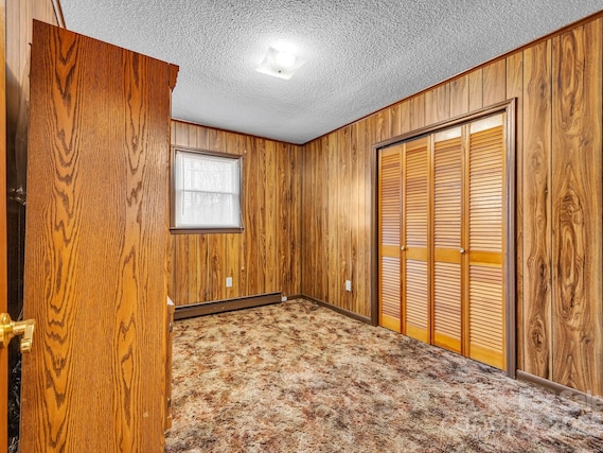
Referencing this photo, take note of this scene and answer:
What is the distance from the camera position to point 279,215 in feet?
14.7

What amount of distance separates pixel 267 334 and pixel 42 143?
2613 millimetres

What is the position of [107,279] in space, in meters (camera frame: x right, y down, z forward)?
(-0.72, 0.20, 1.08)

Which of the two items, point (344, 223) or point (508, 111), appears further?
point (344, 223)

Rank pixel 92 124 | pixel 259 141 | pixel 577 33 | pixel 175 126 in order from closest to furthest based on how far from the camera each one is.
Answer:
pixel 92 124 → pixel 577 33 → pixel 175 126 → pixel 259 141

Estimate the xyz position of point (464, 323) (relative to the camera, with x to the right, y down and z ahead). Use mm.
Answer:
(1393, 827, 2615)

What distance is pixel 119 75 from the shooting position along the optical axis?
1.11 meters

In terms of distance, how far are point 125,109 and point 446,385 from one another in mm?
2546

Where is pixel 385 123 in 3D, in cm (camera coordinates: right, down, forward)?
(92, -113, 333)

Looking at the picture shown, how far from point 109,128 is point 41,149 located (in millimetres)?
224

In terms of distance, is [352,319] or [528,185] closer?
[528,185]

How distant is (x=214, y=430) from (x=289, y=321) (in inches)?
75.8

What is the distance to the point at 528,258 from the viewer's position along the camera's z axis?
87.6 inches

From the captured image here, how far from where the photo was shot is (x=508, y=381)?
7.31 feet

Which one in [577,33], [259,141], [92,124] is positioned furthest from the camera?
[259,141]

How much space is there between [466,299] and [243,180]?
9.76 feet

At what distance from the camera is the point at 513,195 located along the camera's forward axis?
228cm

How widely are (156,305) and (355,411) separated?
141 centimetres

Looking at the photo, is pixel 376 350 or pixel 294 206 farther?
pixel 294 206

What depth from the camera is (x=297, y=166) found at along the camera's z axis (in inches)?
183

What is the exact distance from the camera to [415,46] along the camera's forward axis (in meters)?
2.17

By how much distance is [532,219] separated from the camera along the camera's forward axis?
2.21 metres

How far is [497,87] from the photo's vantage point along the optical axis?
239 centimetres
